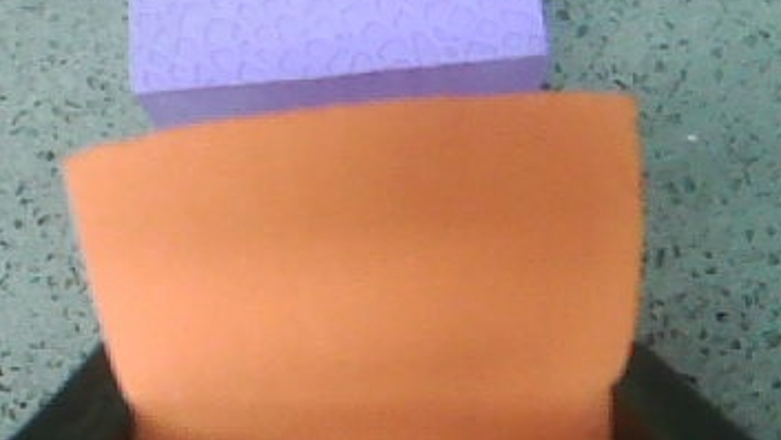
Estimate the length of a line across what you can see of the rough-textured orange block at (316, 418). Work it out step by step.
Real size ~ 4.5 cm
Edge pixels: (138, 418), (609, 418)
Apparent size = 609 - 138 = 471 px
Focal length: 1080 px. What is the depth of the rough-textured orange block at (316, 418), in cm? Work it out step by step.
Distance from the camera = focal length * real size / apparent size = 1080 * 4.5 / 471 = 10.3 cm
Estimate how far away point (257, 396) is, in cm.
10.2
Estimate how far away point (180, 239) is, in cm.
10.2
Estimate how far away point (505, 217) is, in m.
0.104
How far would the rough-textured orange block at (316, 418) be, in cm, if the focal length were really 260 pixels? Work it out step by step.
Distance from the camera = focal length * real size / apparent size = 260 * 4.5 / 471 = 2.5 cm
